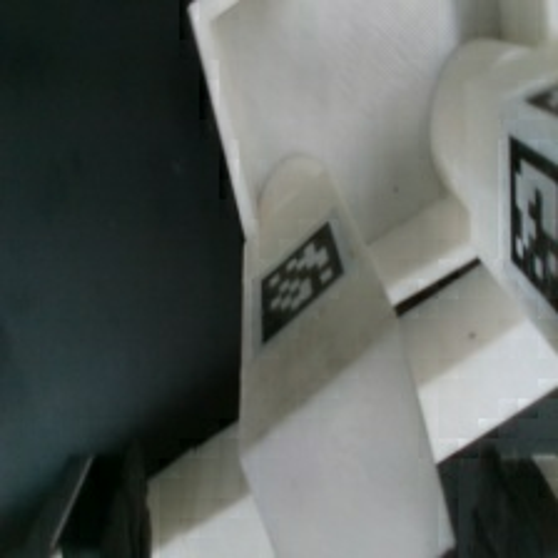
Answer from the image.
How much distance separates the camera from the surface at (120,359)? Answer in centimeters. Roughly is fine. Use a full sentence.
The surface at (120,359) is at a depth of 16 centimeters.
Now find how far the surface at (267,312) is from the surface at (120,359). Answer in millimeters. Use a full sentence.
The real-world distance between the surface at (120,359) and the surface at (267,312) is approximately 92 millimeters.
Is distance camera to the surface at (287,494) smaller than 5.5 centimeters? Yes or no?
no
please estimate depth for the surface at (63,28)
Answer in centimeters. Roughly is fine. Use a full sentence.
In camera coordinates, the surface at (63,28) has a depth of 13 centimeters.
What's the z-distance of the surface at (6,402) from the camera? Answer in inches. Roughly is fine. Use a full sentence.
The distance between the lens and the surface at (6,402) is 6 inches.
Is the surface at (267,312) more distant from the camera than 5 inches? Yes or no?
no
